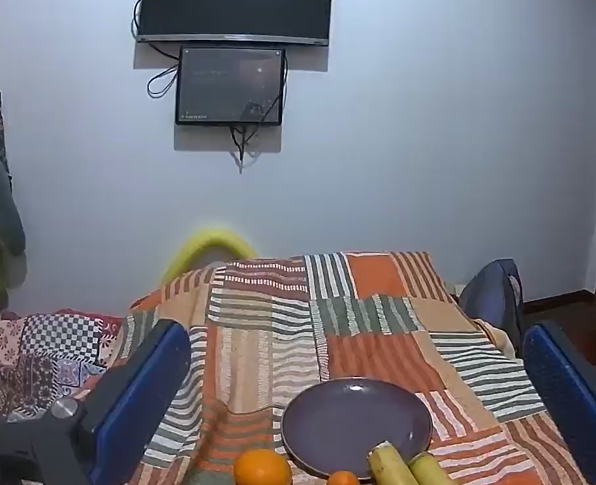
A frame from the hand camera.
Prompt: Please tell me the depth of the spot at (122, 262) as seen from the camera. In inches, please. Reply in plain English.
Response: In this image, the depth of the spot at (122, 262) is roughly 60.2 inches.

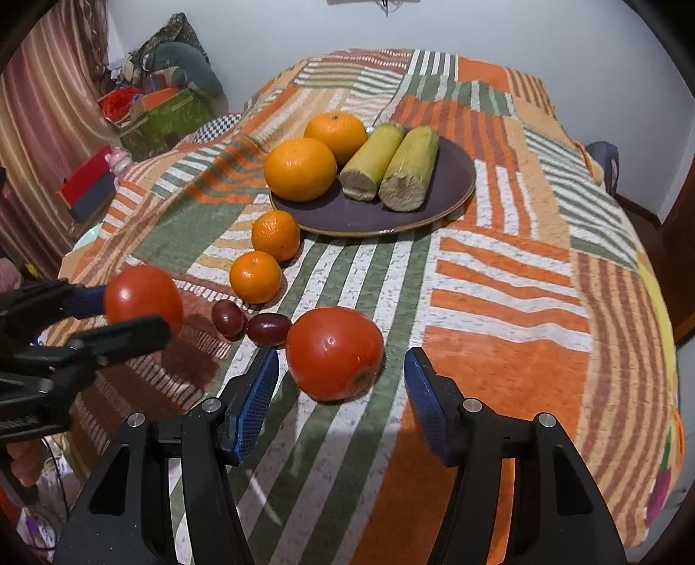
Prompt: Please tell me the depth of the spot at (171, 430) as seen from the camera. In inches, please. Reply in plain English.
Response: In this image, the depth of the spot at (171, 430) is roughly 2.5 inches.

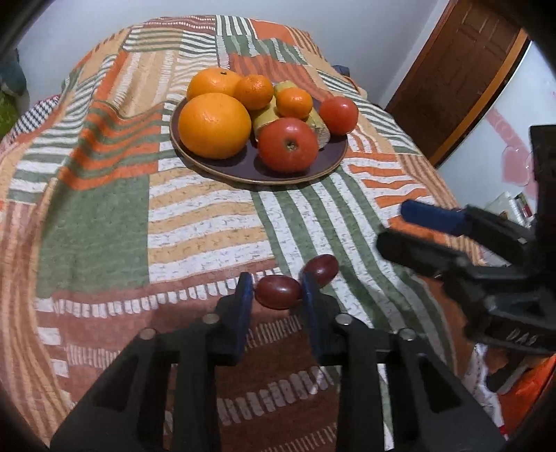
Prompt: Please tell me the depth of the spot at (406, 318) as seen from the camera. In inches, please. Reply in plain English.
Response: In this image, the depth of the spot at (406, 318) is roughly 4.9 inches.

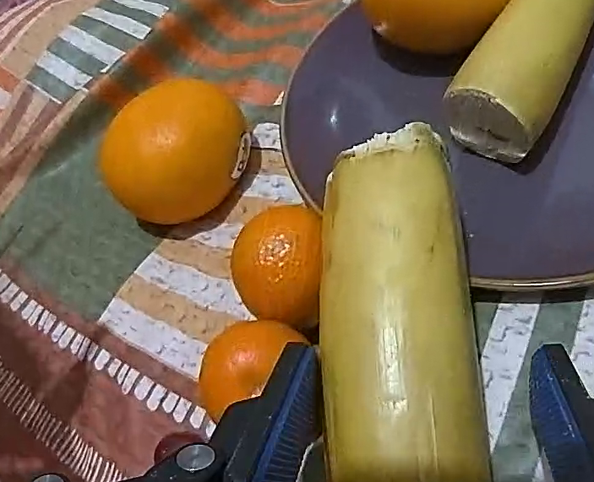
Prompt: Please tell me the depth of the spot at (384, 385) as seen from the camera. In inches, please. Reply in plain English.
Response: In this image, the depth of the spot at (384, 385) is roughly 4.1 inches.

